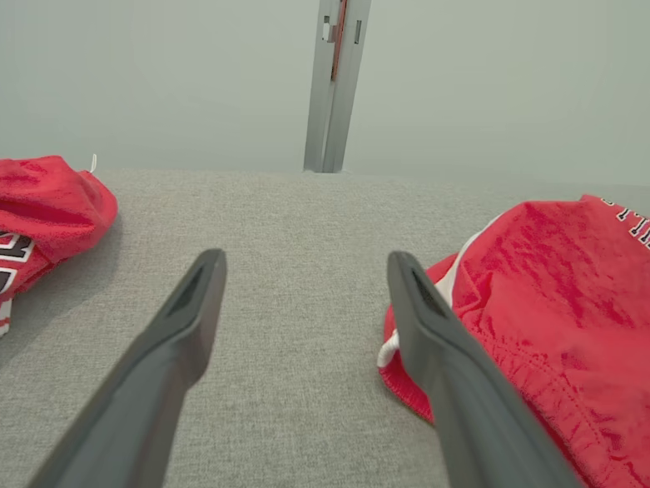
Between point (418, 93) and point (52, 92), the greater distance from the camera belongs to point (418, 93).
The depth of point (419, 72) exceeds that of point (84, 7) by 158 millimeters.
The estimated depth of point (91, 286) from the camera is 248 millimeters.
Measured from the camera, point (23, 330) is 214 millimeters away.
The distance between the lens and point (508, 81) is 753 millimeters.
